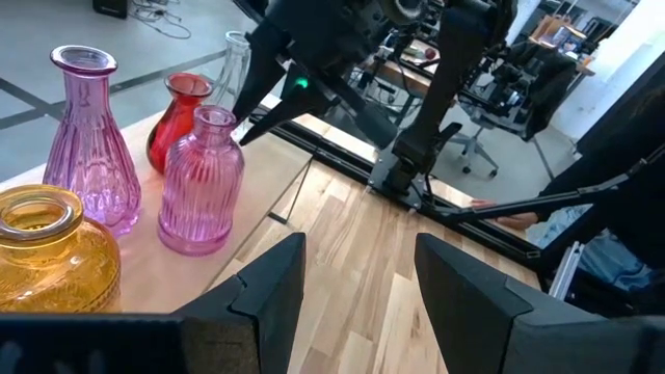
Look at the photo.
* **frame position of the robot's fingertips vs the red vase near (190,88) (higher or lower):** lower
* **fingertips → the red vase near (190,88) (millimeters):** 280
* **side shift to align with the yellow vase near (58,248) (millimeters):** left 133
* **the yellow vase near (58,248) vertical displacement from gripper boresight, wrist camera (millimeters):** down 20
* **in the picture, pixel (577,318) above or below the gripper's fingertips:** below
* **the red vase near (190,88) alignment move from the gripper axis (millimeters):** left 148, then up 37
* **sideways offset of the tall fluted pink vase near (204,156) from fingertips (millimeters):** left 108
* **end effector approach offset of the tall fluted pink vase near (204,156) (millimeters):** 148
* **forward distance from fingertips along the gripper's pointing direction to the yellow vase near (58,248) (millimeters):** 33
